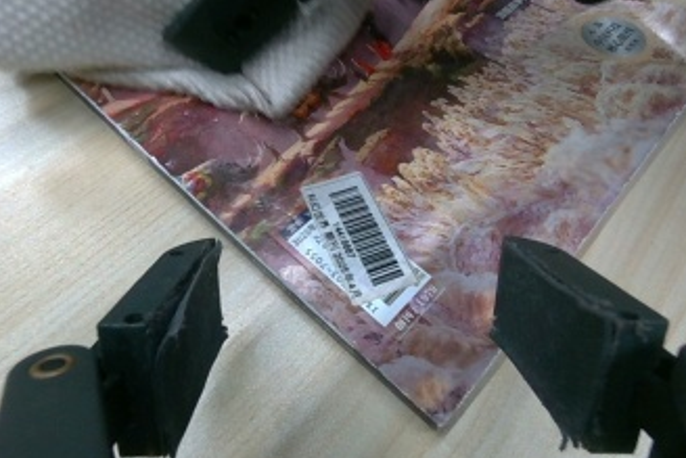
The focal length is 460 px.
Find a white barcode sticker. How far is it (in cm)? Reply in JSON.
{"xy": [369, 260], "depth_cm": 12.5}
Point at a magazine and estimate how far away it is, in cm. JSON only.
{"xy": [473, 132], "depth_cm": 14.9}
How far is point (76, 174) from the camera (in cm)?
14.5
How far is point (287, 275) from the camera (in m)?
0.124
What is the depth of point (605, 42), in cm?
17.3
